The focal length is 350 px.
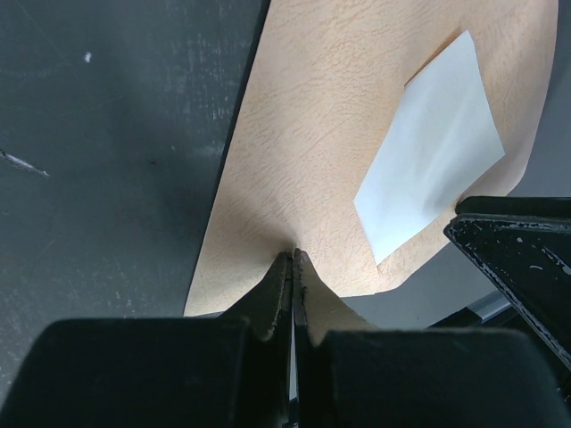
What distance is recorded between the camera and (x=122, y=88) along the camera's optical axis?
8.7 cm

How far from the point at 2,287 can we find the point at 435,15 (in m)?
0.163

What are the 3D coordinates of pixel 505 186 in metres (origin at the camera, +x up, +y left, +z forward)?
(0.017, -0.131, 0.210)

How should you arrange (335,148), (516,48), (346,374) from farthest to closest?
(516,48) → (335,148) → (346,374)

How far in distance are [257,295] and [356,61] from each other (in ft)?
0.270

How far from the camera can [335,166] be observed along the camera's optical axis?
0.135 meters

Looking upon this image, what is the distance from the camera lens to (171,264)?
0.123 metres

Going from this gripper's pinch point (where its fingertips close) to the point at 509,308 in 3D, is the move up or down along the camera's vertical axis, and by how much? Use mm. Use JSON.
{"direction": "down", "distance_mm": 76}

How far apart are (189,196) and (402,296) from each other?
16.9 cm

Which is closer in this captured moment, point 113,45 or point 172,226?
point 113,45

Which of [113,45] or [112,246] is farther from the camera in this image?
[112,246]

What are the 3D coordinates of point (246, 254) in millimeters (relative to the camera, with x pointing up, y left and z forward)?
(-16, 17, 138)

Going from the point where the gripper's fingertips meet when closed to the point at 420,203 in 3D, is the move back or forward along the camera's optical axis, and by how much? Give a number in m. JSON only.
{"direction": "forward", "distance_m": 0.025}

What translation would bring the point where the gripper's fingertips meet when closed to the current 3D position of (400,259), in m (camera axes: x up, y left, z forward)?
(-0.006, -0.061, 0.048)

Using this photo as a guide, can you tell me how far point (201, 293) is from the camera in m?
0.137

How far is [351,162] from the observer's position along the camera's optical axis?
0.456 ft

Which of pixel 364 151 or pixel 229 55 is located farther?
pixel 364 151

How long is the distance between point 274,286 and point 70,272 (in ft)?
0.205

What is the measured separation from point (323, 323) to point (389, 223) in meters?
0.106

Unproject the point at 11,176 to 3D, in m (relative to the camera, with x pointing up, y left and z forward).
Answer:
(0.009, 0.068, 0.085)

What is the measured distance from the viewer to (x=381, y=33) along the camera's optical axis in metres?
0.115

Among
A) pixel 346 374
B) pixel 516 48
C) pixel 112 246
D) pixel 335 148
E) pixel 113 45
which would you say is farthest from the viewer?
pixel 516 48

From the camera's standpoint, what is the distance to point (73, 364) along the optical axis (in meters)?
0.031

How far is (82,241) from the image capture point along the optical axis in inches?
4.02

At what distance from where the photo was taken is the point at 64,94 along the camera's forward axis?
81mm

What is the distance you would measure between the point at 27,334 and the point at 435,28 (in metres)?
0.173

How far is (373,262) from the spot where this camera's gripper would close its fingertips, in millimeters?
55
